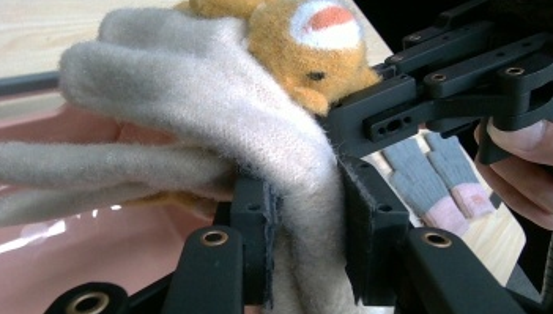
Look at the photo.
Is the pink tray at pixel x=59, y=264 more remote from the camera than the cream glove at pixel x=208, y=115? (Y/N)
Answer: Y
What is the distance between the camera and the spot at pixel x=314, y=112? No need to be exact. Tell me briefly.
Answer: Maybe 12 cm.
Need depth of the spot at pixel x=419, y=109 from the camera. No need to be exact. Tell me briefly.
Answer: Roughly 13 cm.
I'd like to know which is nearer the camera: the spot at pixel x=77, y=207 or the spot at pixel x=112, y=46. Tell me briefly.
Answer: It's the spot at pixel x=112, y=46.
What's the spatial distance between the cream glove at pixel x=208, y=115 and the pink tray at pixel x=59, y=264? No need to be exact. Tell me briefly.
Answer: The distance is about 21 cm.
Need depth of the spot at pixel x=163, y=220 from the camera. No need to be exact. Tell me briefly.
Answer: Approximately 28 cm.
